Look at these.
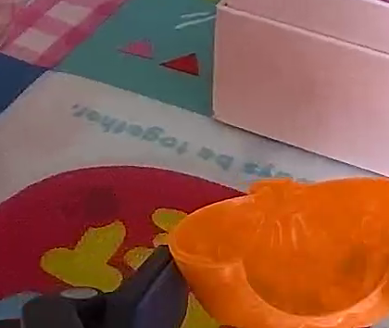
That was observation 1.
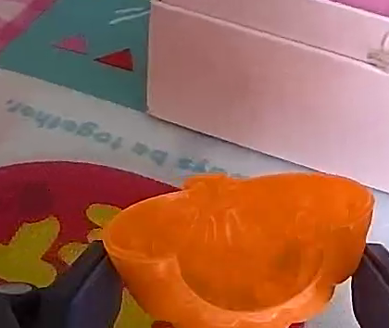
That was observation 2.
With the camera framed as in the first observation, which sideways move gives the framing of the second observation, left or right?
right
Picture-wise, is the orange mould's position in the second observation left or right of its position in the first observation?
left
